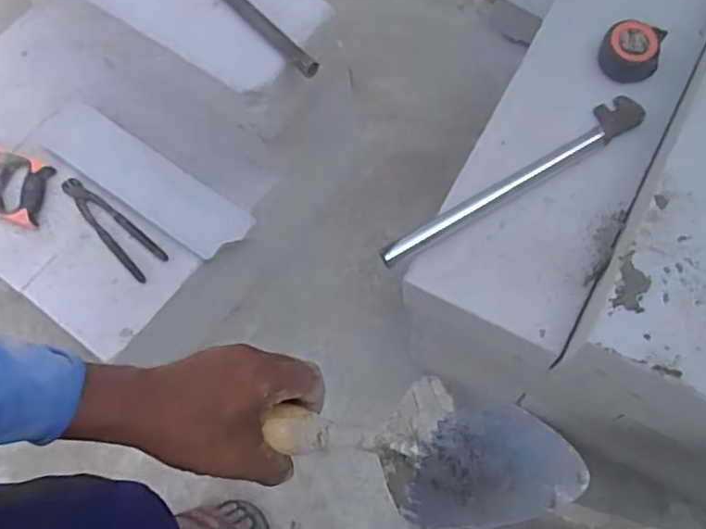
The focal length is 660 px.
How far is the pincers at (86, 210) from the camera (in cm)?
107.7
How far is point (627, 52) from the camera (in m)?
0.808
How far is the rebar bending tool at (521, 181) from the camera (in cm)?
79.5
